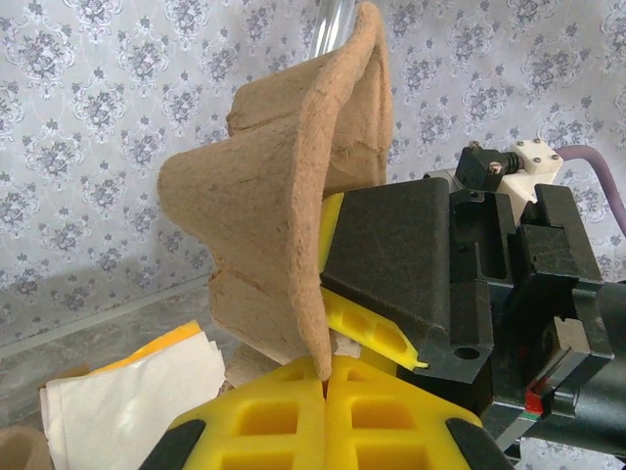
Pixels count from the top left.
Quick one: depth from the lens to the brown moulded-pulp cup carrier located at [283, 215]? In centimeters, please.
7.1 centimeters

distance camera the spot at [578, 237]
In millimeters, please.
107 millimeters

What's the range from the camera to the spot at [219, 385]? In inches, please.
21.7 inches

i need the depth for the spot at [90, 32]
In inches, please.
17.7 inches

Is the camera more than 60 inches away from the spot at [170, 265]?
no

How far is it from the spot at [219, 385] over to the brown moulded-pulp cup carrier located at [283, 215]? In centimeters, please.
54.4 centimeters

